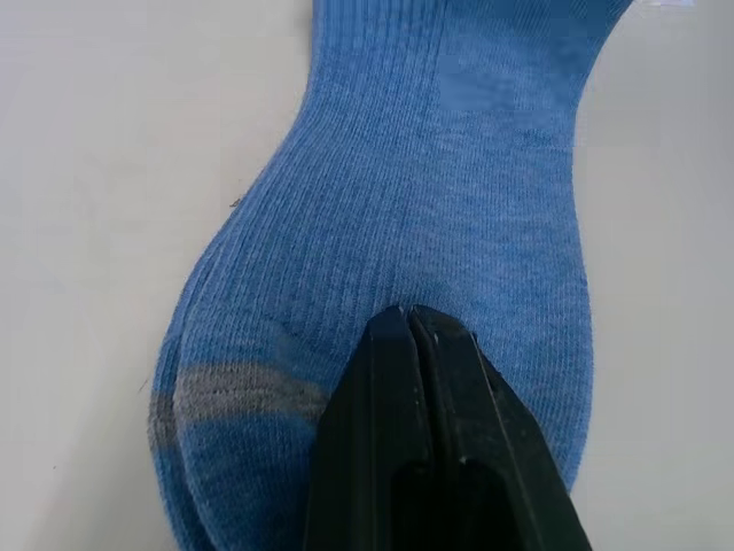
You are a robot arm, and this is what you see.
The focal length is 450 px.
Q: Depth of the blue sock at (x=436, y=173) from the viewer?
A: about 0.11 m
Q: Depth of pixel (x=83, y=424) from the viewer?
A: about 0.09 m
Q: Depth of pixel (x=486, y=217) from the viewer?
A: about 0.11 m
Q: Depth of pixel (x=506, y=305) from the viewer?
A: about 0.10 m
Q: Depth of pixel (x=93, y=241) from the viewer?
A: about 0.11 m
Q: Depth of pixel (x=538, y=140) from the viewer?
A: about 0.12 m
